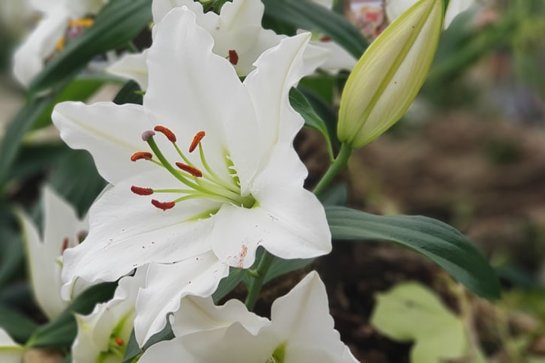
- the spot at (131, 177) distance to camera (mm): 600
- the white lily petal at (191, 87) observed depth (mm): 581
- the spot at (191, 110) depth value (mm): 587
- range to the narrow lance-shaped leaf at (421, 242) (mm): 582
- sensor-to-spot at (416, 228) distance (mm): 588
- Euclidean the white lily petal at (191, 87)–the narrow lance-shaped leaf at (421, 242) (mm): 154
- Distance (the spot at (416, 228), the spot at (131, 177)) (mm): 164
